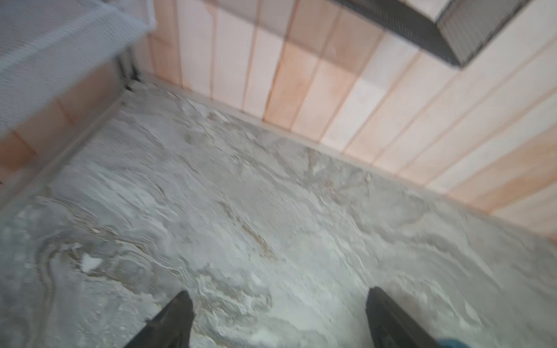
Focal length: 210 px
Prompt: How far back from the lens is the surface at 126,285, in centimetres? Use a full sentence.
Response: Looking through the camera, the surface at 126,285 is about 24.6 cm away.

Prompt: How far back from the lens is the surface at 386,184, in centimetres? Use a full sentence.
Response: Looking through the camera, the surface at 386,184 is about 45.1 cm away.

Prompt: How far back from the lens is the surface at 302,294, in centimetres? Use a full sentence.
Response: Looking through the camera, the surface at 302,294 is about 29.4 cm away.

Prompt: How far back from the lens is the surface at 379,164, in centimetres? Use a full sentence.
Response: Looking through the camera, the surface at 379,164 is about 49.3 cm away.

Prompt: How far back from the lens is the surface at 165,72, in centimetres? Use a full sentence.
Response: Looking through the camera, the surface at 165,72 is about 41.8 cm away.

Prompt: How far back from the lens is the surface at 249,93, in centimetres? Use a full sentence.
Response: Looking through the camera, the surface at 249,93 is about 41.3 cm away.

